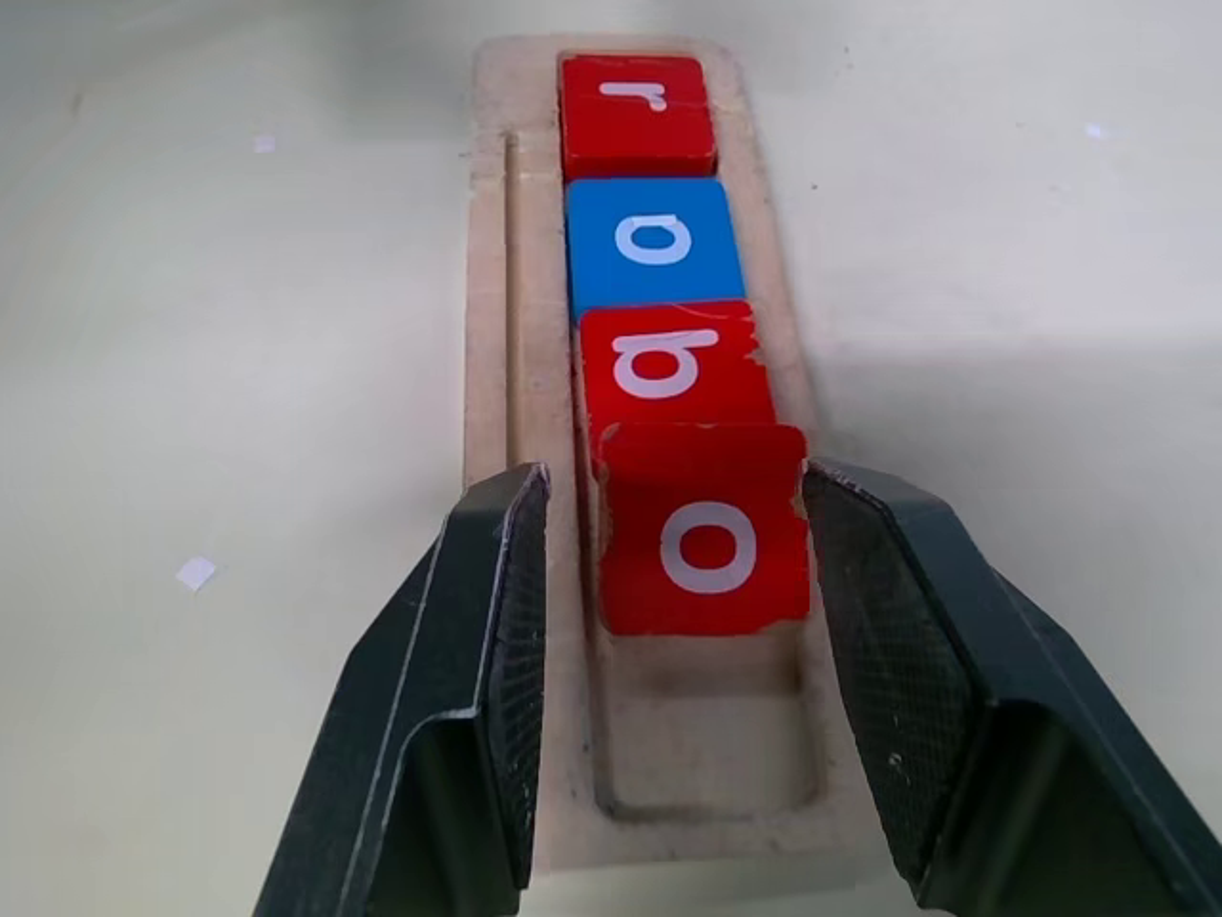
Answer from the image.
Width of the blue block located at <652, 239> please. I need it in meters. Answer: 0.031 m
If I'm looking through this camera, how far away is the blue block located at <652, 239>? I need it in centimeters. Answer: 14.0 cm
